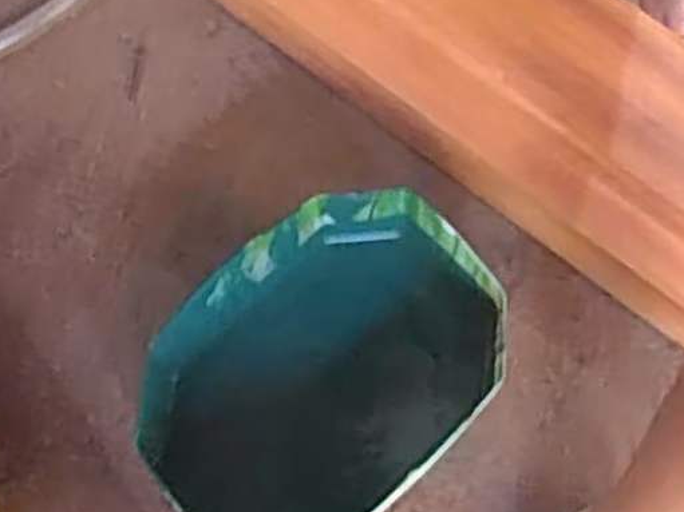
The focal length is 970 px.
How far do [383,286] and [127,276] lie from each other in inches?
6.06

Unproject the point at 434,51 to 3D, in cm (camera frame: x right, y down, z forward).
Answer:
(5.3, -11.7, 55.3)

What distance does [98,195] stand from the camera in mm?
599

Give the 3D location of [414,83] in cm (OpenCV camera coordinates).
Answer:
(4.2, -9.9, 55.5)

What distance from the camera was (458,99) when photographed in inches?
21.73

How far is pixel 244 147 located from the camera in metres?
0.606

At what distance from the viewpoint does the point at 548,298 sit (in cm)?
57.6

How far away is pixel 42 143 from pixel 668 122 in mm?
377

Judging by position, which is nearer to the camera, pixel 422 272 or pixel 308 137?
pixel 422 272

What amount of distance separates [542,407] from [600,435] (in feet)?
0.118

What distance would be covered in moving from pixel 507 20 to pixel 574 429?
0.239 metres

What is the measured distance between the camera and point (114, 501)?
0.540 meters

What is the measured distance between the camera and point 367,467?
0.526 metres

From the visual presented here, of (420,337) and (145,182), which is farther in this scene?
(145,182)

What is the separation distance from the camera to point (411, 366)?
0.538 meters

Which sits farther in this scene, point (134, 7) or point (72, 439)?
point (134, 7)

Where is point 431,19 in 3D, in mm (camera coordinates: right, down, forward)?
(51, -135, 553)

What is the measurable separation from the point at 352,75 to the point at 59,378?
0.797 feet

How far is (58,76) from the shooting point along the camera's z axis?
0.626m

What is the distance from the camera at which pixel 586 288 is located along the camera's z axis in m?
0.576

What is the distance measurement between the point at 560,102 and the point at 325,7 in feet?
0.476
